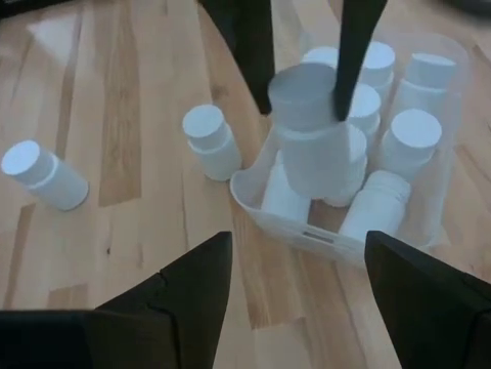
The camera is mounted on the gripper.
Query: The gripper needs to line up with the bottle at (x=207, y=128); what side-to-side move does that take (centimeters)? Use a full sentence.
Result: The side-to-side move that centers the gripper on the bottle at (x=207, y=128) is 6.2 cm left.
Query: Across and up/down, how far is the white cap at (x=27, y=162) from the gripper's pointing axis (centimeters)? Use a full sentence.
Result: The alignment correction needed for the white cap at (x=27, y=162) in the tool frame is 22.0 cm left and 2.5 cm down.
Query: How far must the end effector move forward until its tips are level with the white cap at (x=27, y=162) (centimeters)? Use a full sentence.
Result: Moving straight along its axis, the tool tip reaches the level of the white cap at (x=27, y=162) after 17.8 cm.
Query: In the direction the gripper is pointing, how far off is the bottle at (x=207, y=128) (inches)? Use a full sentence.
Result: Counting only the direction the gripper points, the bottle at (x=207, y=128) is ahead of the jaw tips by 7.0 in.
